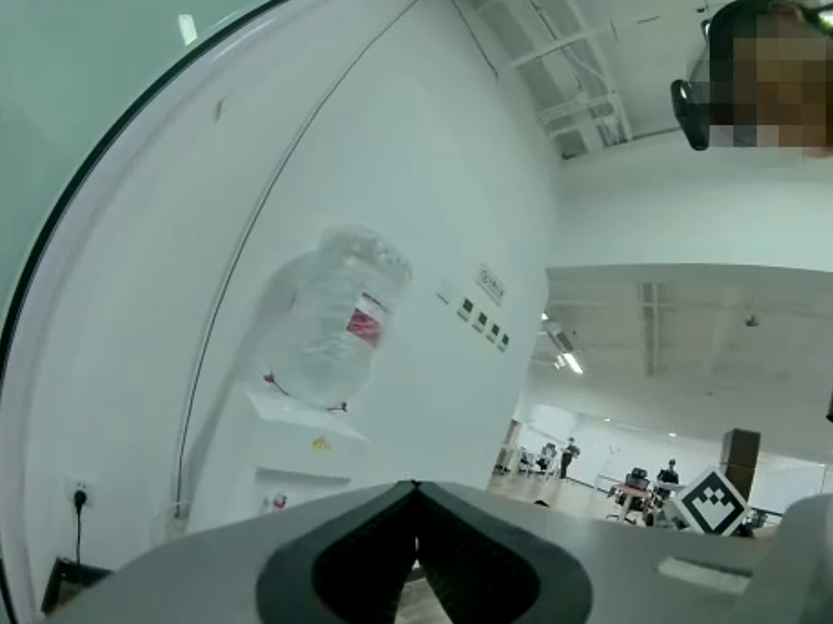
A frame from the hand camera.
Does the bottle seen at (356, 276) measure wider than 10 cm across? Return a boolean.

True

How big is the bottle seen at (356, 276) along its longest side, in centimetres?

42.1

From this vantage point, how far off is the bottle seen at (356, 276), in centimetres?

60.3

